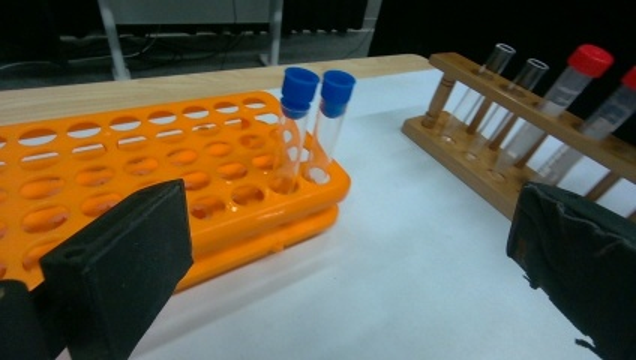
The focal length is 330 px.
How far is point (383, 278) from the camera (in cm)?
21.1
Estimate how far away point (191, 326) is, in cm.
16.9
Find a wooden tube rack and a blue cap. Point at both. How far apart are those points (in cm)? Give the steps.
Wooden tube rack: at (611, 152), depth ~ 21.1 cm
Blue cap: at (338, 81), depth ~ 15.8 cm
Difference in the image plane ~ 18.4 cm
Depth difference = 21.1 - 15.8 = 5.3 cm
Distance = sqrt(difference in the image plane**2 + depth difference**2) = sqrt(18.4**2 + 5.3**2) = 19.1 cm
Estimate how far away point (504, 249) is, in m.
0.248
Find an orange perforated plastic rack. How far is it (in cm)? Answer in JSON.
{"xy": [78, 161], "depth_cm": 17.7}
